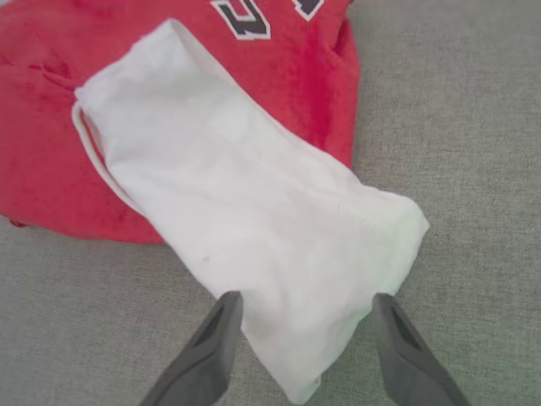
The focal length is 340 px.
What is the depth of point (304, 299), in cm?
10.9
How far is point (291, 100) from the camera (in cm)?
16.0
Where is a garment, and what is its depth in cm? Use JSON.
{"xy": [283, 232], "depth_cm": 11.4}
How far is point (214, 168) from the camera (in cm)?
12.0
